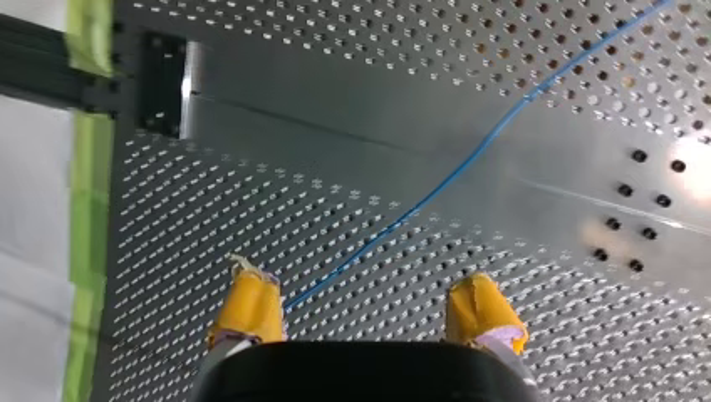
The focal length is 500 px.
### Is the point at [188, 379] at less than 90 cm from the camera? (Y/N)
Y

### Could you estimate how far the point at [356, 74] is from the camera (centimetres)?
about 45.9 cm

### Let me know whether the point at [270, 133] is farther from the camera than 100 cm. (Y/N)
N

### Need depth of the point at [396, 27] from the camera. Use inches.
about 17.3 in

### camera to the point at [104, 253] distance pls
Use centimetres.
about 58.9 cm

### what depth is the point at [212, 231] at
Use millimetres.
about 544 mm

